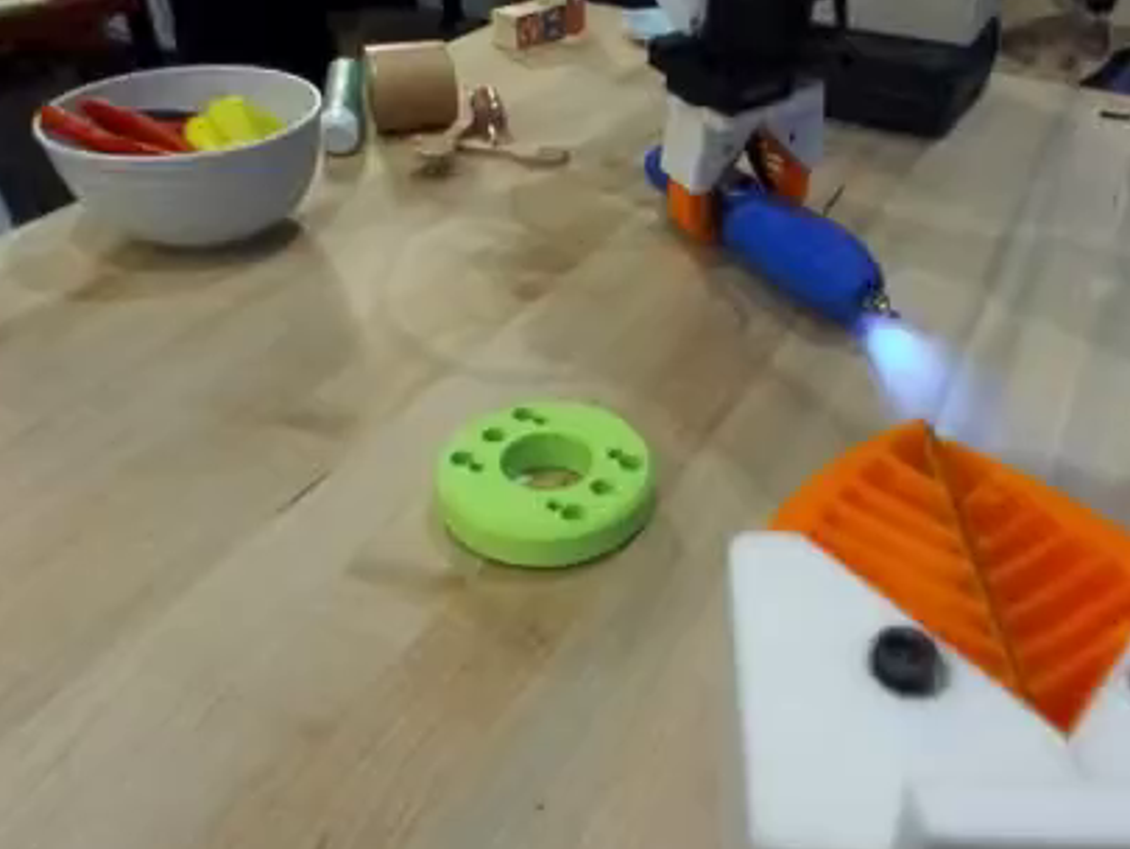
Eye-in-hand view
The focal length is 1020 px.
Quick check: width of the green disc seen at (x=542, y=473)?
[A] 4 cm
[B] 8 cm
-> B
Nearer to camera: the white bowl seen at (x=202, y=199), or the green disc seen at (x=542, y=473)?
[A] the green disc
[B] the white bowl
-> A
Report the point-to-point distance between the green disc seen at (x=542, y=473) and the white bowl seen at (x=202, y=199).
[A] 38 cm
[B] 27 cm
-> B
